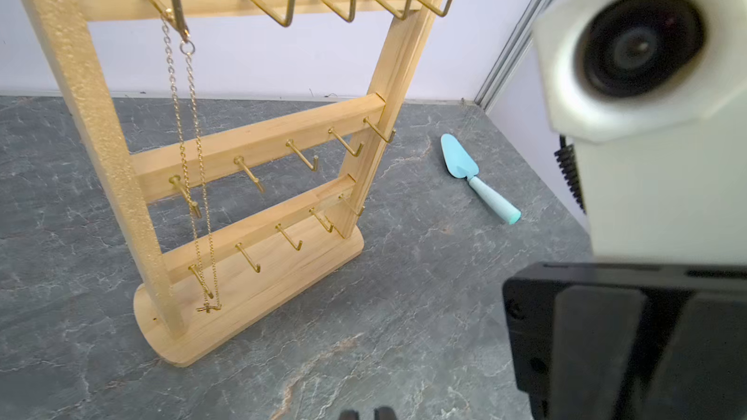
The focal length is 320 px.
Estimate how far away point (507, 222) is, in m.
0.544
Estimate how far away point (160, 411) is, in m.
0.264
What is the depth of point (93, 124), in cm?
13.2
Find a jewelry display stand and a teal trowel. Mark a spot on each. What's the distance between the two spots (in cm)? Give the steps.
Jewelry display stand: at (289, 265), depth: about 36.1 cm
Teal trowel: at (461, 165), depth: about 58.1 cm
Gap across the image: about 31.0 cm
Depth gap = 58.1 - 36.1 = 22.0 cm
Distance = sqrt(gap across the image^2 + depth gap^2) = sqrt(31.0^2 + 22.0^2) = 38.0 cm
